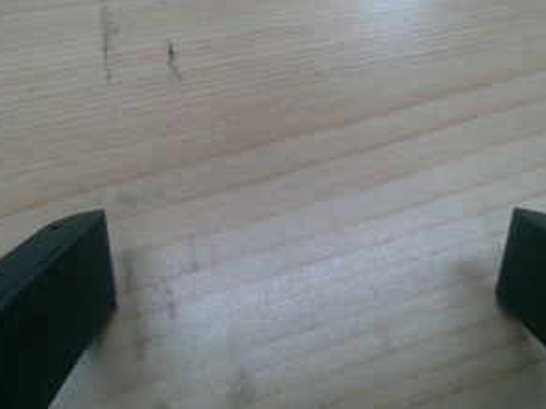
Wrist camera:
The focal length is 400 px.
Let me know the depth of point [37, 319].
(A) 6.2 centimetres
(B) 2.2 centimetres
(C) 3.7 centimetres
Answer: (A)
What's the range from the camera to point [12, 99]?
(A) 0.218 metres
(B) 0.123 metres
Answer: (B)
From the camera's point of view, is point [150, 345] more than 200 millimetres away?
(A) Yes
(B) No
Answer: (B)
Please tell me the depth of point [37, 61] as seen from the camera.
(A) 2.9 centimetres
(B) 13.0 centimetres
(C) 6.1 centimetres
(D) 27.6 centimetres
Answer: (B)
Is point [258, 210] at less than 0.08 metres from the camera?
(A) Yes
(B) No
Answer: (B)
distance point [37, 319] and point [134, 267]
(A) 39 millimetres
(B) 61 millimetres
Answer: (A)
